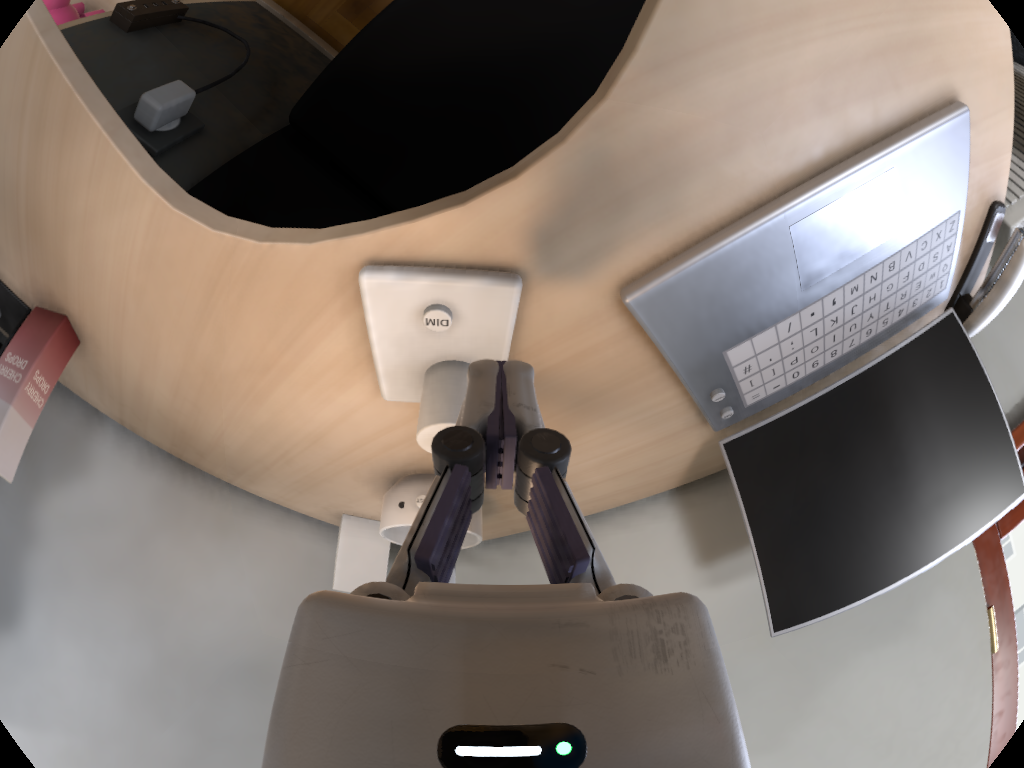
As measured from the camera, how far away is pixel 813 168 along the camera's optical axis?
0.12 metres

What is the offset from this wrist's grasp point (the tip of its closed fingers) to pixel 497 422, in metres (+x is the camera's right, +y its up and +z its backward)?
(0.000, -0.003, 0.027)

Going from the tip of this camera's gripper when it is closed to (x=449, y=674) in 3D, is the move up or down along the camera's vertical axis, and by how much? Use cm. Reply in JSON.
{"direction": "down", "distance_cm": 3.2}

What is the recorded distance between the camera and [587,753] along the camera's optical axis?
0.03 meters

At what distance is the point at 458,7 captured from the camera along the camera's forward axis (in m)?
0.22

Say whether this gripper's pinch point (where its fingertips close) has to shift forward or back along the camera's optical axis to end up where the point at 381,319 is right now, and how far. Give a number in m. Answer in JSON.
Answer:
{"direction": "forward", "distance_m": 0.055}

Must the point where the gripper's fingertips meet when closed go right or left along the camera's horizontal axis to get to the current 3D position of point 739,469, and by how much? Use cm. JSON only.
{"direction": "right", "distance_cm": 21.3}

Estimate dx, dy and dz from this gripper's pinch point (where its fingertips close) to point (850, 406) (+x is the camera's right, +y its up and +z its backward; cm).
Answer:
(30.5, -1.2, -9.4)

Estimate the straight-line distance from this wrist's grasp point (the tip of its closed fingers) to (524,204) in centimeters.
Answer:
9.3

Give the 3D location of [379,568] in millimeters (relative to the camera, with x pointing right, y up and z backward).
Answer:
(-199, -278, -484)

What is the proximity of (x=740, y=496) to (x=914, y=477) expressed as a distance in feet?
0.58

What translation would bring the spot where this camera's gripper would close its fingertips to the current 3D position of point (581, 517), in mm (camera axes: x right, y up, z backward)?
(21, -23, 55)

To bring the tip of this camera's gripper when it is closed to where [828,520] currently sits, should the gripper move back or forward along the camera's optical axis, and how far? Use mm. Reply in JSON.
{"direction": "forward", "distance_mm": 83}

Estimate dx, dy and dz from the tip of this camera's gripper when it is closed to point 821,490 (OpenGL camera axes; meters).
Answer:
(0.272, -0.084, -0.095)

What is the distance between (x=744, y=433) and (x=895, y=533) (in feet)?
0.60

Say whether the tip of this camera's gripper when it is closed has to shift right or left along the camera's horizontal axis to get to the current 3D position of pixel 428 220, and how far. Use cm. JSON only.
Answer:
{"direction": "left", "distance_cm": 3.5}

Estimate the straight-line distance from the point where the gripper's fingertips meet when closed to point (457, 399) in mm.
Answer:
71

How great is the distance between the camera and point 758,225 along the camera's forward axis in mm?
146

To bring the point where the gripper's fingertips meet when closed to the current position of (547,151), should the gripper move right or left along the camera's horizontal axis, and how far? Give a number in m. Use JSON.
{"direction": "right", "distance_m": 0.020}

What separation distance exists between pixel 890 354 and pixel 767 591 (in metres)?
0.24
